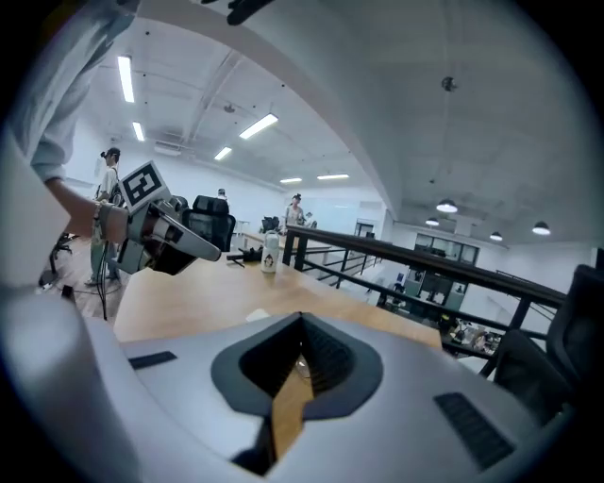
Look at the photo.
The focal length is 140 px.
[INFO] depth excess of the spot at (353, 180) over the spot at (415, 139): 2.74 m
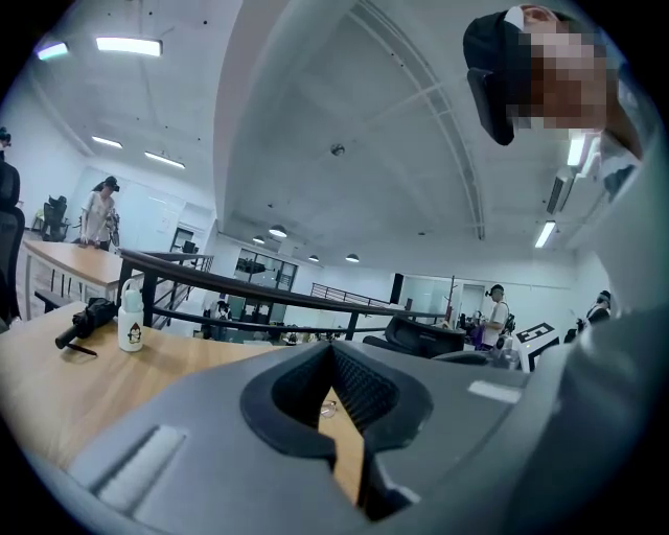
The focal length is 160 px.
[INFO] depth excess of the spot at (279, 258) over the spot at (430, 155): 4.25 m
